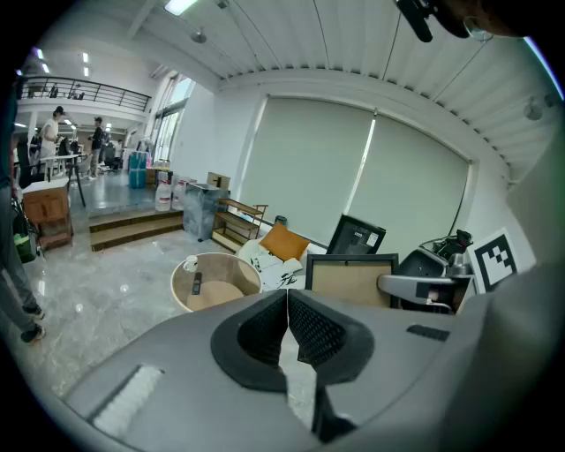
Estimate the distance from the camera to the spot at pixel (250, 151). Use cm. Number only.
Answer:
208
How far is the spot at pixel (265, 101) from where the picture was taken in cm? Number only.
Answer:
182
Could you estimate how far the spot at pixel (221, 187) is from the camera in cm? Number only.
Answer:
213
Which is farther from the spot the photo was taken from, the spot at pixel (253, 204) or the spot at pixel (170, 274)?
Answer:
spot at pixel (253, 204)
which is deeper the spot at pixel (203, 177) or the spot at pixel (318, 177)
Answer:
spot at pixel (203, 177)
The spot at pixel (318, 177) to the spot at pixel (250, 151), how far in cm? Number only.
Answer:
125
